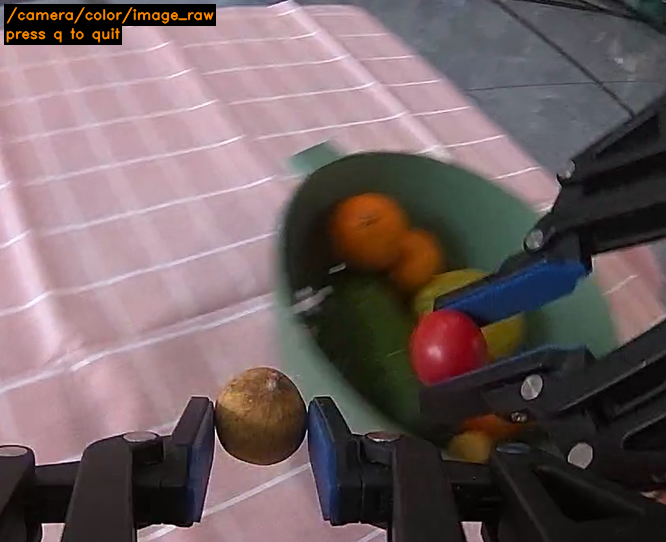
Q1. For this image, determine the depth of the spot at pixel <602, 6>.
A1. The distance from the camera to the spot at pixel <602, 6> comes out to 291.7 centimeters.

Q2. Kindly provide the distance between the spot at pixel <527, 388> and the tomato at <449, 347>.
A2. distance from the spot at pixel <527, 388> to the tomato at <449, 347> is roughly 3.7 centimeters

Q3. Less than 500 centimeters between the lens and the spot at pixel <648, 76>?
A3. yes

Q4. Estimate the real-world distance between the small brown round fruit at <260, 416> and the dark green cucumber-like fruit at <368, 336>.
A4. Between the small brown round fruit at <260, 416> and the dark green cucumber-like fruit at <368, 336>, the distance is 15.1 centimeters.

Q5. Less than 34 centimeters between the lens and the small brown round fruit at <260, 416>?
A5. yes

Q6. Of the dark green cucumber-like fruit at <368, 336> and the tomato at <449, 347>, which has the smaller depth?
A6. Checking the dark green cucumber-like fruit at <368, 336> against the tomato at <449, 347>, the one with less depth is the tomato.

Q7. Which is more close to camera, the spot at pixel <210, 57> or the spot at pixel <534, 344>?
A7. Comparing how far the spot at pixel <210, 57> and the spot at pixel <534, 344> are from the camera, the nearer is the spot at pixel <534, 344>.

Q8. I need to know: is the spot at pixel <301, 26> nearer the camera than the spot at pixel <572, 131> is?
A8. yes

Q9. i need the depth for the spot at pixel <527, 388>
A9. Looking through the camera, the spot at pixel <527, 388> is about 14.6 centimeters away.

